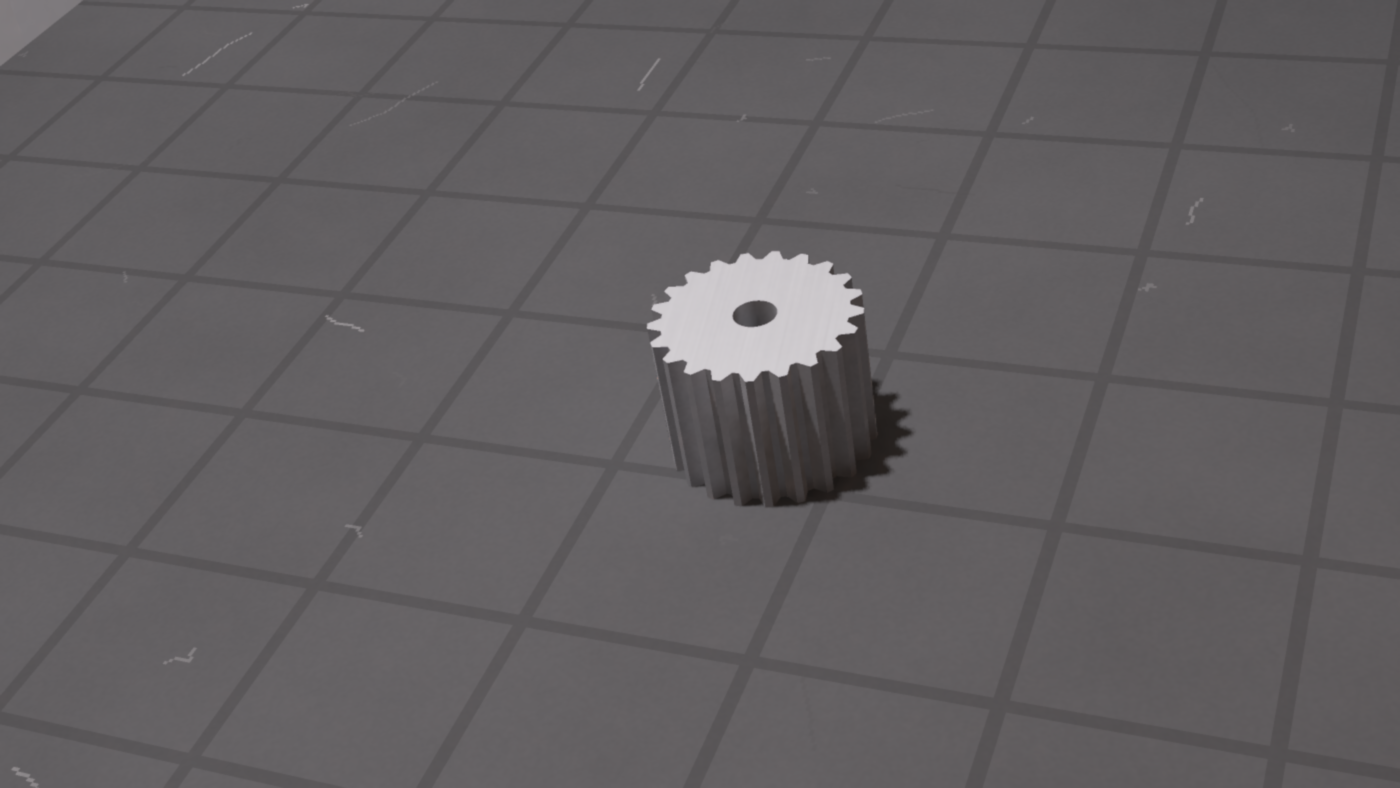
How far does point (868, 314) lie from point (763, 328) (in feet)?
0.13

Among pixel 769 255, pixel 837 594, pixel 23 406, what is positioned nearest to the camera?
pixel 837 594

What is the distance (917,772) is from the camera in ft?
0.67

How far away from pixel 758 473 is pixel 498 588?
0.122 ft

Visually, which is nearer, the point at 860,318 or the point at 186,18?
the point at 860,318

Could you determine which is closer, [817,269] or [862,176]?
[817,269]

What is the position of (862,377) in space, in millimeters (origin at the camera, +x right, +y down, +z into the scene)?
(21, -2, 241)

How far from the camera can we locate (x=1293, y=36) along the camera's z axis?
0.32m

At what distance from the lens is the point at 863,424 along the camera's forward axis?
24.5 centimetres

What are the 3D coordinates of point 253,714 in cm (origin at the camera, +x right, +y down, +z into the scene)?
(-5.5, 4.0, 22.7)

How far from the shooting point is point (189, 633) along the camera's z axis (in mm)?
241

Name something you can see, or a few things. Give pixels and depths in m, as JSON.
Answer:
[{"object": "gear", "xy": [765, 377], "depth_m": 0.232}]

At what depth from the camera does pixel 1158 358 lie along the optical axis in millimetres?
256

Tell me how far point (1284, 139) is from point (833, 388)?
4.11 inches

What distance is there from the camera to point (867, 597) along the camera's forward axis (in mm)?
228

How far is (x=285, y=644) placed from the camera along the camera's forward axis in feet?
0.78

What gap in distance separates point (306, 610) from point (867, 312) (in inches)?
3.67

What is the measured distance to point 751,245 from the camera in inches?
11.54
